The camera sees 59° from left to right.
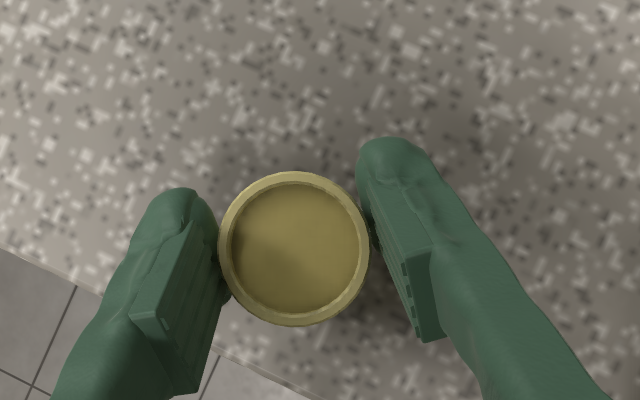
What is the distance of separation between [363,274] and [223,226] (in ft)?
0.107

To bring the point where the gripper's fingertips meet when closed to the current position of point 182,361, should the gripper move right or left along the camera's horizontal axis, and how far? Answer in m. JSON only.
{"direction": "left", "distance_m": 0.019}

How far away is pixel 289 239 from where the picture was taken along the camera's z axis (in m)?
0.128

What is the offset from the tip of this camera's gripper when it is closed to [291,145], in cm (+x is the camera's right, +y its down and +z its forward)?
(-0.2, -2.0, 2.6)

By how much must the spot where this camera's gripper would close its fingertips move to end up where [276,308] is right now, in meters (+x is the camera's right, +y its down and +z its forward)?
(-0.003, 0.020, -0.007)

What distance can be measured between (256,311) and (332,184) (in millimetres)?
33

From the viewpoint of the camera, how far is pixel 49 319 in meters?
1.074

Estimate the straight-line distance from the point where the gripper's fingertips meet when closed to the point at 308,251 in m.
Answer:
0.011

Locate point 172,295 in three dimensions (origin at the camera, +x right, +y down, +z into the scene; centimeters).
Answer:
(-2.7, 1.8, 10.6)

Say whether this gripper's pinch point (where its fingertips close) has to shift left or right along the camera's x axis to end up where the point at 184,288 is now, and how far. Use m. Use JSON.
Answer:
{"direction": "left", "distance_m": 0.020}

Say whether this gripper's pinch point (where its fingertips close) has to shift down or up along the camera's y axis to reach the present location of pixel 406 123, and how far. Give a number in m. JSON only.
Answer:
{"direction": "up", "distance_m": 0.026}

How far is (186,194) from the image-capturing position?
0.414ft

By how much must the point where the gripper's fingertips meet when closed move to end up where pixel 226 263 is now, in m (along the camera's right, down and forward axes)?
(-0.014, 0.009, -0.009)

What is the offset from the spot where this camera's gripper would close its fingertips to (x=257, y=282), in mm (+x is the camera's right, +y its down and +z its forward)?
(-8, 14, -7)

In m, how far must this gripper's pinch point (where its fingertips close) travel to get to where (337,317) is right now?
0.038

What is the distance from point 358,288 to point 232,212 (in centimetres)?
3.2

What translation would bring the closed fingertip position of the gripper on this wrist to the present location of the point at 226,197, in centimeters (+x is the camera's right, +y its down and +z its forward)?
(-2.0, -0.5, 2.7)

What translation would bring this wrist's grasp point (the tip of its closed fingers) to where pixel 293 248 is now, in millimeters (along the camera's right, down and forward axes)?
(1, 6, -7)

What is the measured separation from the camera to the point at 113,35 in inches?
6.56

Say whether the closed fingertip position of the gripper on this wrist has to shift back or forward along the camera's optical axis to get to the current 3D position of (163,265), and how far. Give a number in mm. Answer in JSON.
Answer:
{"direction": "back", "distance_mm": 24}
